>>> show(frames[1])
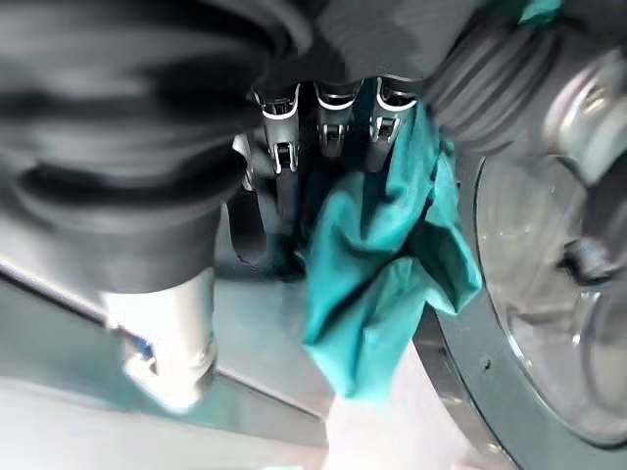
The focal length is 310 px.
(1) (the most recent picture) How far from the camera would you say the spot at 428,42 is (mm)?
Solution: Maybe 80 millimetres.
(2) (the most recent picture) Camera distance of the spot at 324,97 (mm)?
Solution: Depth: 118 millimetres.
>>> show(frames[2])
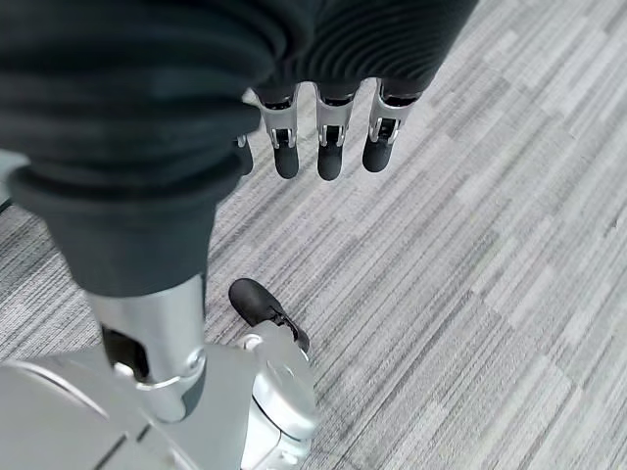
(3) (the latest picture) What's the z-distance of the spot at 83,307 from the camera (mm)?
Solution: Somewhere near 522 millimetres.
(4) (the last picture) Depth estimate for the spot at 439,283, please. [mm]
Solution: It's about 571 millimetres away.
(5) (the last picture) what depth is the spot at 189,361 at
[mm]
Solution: Somewhere near 96 millimetres.
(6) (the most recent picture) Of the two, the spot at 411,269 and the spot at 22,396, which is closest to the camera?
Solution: The closer one is the spot at 22,396.
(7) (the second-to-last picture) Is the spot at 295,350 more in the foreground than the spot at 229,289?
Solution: No.
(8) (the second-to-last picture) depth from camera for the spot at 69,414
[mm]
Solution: It's roughly 125 millimetres from the lens.
